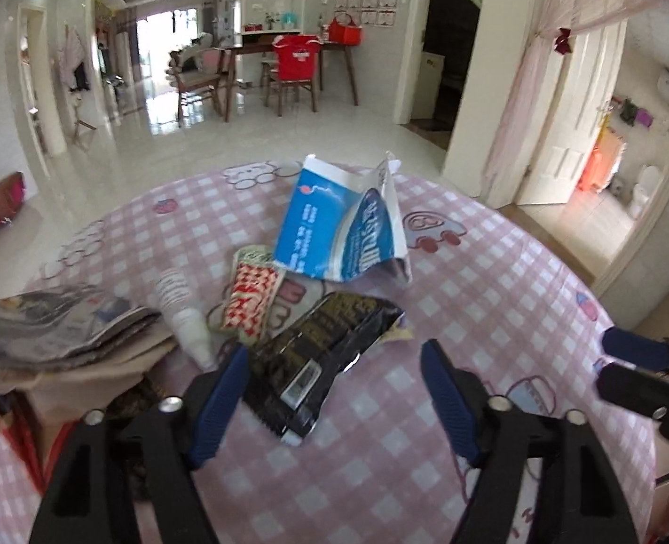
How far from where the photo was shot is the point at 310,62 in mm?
2005

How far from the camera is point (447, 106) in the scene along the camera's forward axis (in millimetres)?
2518

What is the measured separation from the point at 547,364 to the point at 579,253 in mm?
1902

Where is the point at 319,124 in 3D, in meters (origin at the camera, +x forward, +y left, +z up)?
(2.206, 0.126, 1.242)

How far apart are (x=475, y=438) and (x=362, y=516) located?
66mm

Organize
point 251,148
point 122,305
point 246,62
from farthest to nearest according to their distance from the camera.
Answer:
point 246,62 > point 251,148 > point 122,305

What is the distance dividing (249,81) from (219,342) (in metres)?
4.055

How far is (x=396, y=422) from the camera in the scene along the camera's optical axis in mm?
117

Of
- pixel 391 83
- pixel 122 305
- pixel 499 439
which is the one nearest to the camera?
pixel 499 439

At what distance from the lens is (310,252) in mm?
170

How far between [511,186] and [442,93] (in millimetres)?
1666

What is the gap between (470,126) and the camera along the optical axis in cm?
137.5

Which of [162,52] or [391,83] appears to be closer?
[391,83]

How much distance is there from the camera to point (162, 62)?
10.144 feet

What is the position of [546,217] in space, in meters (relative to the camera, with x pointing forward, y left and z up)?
(1.588, -1.468, 0.379)

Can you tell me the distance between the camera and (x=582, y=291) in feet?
0.605

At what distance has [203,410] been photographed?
6.7 centimetres

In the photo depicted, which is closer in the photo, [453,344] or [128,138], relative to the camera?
[453,344]

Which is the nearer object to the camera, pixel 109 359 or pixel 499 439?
pixel 499 439

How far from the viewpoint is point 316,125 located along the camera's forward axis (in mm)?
2169

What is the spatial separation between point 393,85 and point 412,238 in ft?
8.607

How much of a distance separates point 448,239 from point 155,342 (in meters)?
0.202

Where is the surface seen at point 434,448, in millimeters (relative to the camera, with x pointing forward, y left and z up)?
(108, -45, -80)
